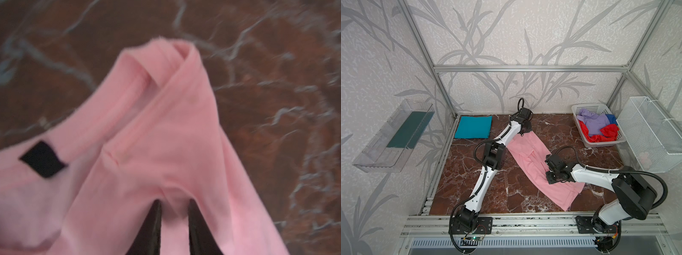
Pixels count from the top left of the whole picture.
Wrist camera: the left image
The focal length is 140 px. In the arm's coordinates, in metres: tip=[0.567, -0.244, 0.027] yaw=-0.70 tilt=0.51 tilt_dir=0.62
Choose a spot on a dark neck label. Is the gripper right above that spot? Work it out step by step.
Dark neck label: at (42, 159)
Where the gripper would land: (172, 209)
Gap right in the image ≈ -0.084 m
Gap up in the image ≈ 0.031 m
Image right, in the arm's axes = (cos(yaw), sin(yaw)) = (cos(-0.70), sin(-0.70)) = (0.765, -0.644)
Image up, in the arm's axes = (-sin(yaw), cos(yaw)) = (0.644, 0.765)
Move = gap right * image right + gap up * image up = -0.084 * (0.765, -0.644) + 0.031 * (0.644, 0.765) = (-0.044, 0.078) m
Goal = tip + move = (0.567, -0.244) + (-0.044, 0.078) = (0.523, -0.166) m
Distance to move = sqrt((-0.044)^2 + 0.078^2) = 0.090 m
Lined up (within 0.02 m)? 0.090 >= 0.02, so no
